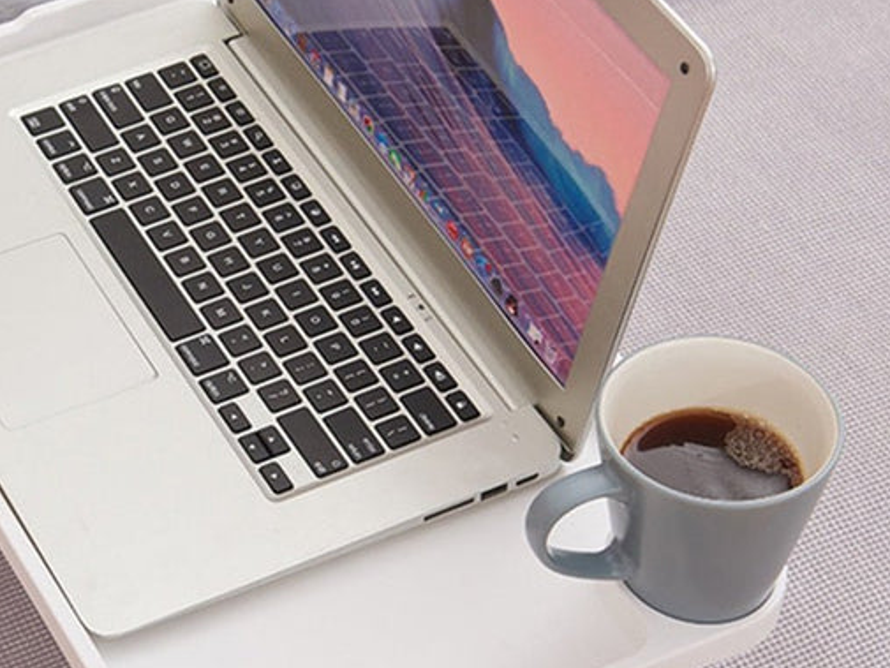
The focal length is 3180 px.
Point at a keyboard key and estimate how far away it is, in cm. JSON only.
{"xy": [147, 275], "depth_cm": 149.9}
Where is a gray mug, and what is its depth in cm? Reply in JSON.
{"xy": [684, 524], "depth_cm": 132.3}
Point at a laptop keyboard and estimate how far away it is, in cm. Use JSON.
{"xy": [245, 277], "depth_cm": 149.8}
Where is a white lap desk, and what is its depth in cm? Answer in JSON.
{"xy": [321, 631], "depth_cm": 139.5}
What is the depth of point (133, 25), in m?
1.60
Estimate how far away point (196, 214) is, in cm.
152.3
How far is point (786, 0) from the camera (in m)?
2.02
